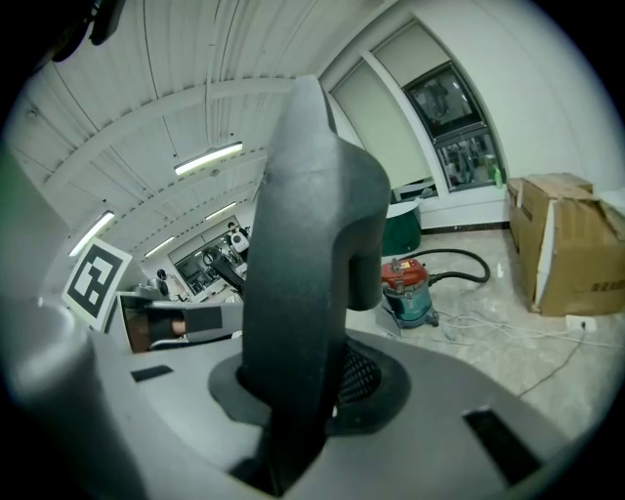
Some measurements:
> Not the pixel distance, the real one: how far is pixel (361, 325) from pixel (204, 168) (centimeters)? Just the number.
369
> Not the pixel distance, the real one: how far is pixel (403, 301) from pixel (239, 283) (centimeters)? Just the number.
124
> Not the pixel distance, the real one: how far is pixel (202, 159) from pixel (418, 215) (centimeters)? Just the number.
300
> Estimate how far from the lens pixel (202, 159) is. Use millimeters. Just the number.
1673
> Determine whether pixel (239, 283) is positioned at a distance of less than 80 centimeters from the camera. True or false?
false
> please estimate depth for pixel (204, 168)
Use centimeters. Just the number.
235
